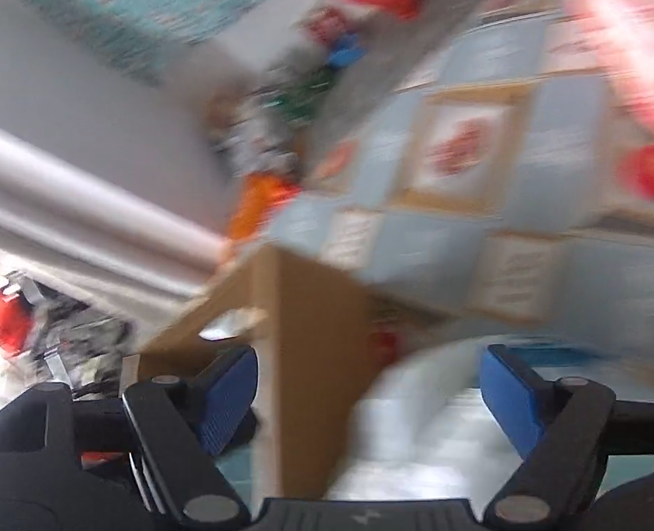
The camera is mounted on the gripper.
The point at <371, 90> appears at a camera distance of 1.55 m.
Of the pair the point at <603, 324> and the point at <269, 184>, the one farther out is the point at <269, 184>.
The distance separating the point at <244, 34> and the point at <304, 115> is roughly 0.38 m.
